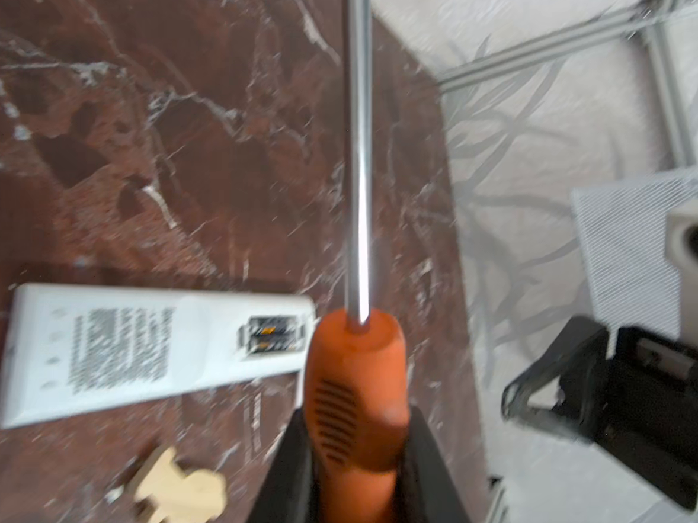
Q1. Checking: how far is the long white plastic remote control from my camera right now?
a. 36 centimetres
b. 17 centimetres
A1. b

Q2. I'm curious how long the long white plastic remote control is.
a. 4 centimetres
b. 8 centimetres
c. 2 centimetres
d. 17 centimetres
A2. d

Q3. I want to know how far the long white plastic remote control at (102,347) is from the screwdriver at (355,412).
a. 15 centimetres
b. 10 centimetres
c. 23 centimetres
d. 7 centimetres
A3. a

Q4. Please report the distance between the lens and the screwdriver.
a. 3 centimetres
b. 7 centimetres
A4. b

